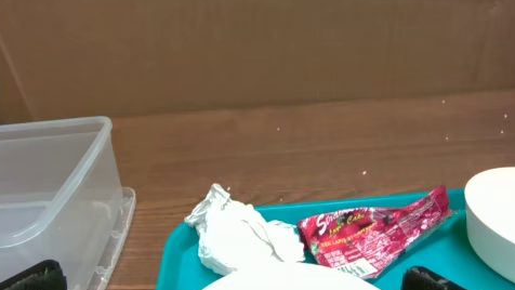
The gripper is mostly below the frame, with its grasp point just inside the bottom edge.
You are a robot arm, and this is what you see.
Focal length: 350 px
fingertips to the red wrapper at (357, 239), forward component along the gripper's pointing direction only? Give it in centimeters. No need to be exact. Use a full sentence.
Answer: Counting only the direction the gripper points, the red wrapper at (357, 239) is ahead of the jaw tips by 17 centimeters.
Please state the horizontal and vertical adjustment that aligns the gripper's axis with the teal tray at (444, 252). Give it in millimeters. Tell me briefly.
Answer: Go 180 millimeters to the right and 134 millimeters down.
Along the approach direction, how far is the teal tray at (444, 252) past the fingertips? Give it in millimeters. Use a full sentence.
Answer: Measured along the approach axis, the fingertips are short of the teal tray at (444, 252) by 162 millimeters.
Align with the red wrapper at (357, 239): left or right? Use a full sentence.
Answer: In this image, the red wrapper at (357, 239) sits on the gripper's right.
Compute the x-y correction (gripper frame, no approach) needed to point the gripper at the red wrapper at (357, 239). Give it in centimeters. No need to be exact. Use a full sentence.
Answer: The gripper should go 11 centimeters to the right and 13 centimeters down.
